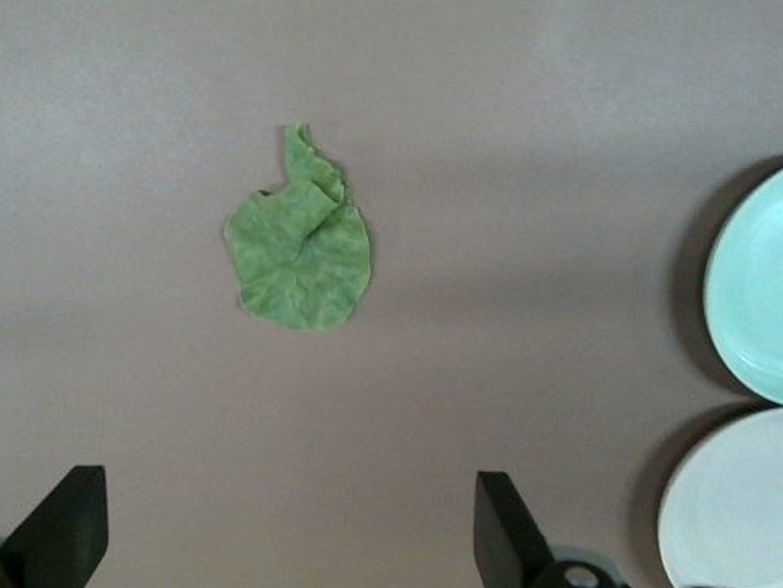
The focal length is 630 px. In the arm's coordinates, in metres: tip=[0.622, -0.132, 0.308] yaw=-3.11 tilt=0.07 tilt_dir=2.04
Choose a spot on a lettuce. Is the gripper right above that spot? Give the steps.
Lettuce: pixel (301, 249)
Where the gripper would land: (304, 284)
Error right in the image ≈ -0.001 m
Error up in the image ≈ 0.027 m
Image right, in the arm's axes = (cos(yaw), sin(yaw)) = (cos(-3.11), sin(-3.11)) = (-1.000, -0.032)
Image up, in the arm's axes = (-sin(yaw), cos(yaw)) = (0.032, -1.000)
Move = error right × image right + error up × image up = -0.001 × (-1.000, -0.032) + 0.027 × (0.032, -1.000) = (0.002, -0.027) m
Target = tip + move = (0.622, -0.132) + (0.002, -0.027) = (0.624, -0.159) m
Distance to move = √(0.002² + (-0.027)²) = 0.027 m
Lined up (within 0.02 m)? 0.027 ≥ 0.02, so no
